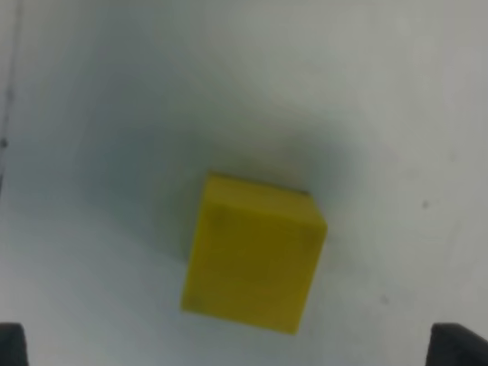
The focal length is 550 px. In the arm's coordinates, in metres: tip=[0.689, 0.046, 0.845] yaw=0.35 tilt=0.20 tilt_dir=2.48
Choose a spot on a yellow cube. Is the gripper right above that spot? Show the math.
Yellow cube: at (253, 255)
Where the gripper would land: (239, 293)
Offset right in the image ≈ 0.004 m
Offset up in the image ≈ 0.011 m
Image right, in the arm's axes = (cos(yaw), sin(yaw)) = (cos(0.35), sin(0.35)) = (0.939, 0.343)
Image up, in the arm's axes = (-sin(yaw), cos(yaw)) = (-0.343, 0.939)
Move = offset right · image right + offset up · image up = 0.004 · (0.939, 0.343) + 0.011 · (-0.343, 0.939) = (0.000, 0.012) m
Goal = tip + move = (0.689, 0.046) + (0.000, 0.012) = (0.689, 0.058) m
Length of the move = √(0.000² + 0.012²) = 0.012 m
Lined up (within 0.02 m)? 0.012 < 0.02, so yes
